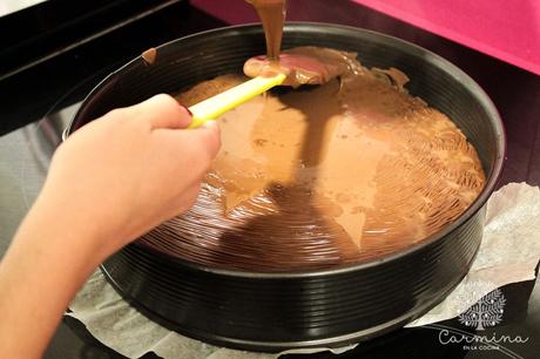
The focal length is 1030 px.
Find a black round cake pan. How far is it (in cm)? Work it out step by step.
Location: (303, 291)
Endpoints: (102, 266), (500, 161)
Size in the image = √((500 - 102)² + (266 - 161)²) = 412 px
True size ≈ 24.4 cm
Depth = focal length × true size / size in the image = 1030 × 24.4 / 412 = 61.0 cm
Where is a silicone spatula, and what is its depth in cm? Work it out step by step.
Location: (231, 99)
Endpoints: (189, 124), (283, 74)
Size in the image = √((283 - 189)² + (124 - 74)²) = 106 px
True size ≈ 6.4 cm
Depth = focal length × true size / size in the image = 1030 × 6.4 / 106 = 62.2 cm
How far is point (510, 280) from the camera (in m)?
0.65
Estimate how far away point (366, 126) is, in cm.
75.8
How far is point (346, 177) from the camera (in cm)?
70.5
